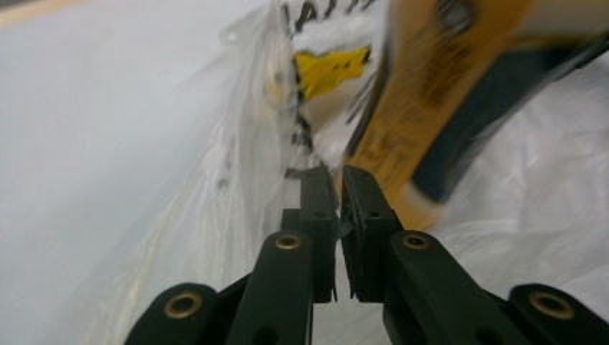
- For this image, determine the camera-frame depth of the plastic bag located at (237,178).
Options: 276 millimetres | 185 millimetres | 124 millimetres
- 185 millimetres
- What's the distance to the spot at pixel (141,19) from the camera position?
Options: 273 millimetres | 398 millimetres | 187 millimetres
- 273 millimetres
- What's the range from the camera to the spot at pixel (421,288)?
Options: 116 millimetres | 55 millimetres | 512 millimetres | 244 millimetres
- 55 millimetres
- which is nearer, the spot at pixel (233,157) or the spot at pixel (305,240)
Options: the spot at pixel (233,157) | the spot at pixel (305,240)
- the spot at pixel (305,240)
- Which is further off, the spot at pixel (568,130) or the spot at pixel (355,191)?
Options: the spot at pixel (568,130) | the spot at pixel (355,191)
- the spot at pixel (568,130)
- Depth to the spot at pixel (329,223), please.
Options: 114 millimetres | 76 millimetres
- 76 millimetres
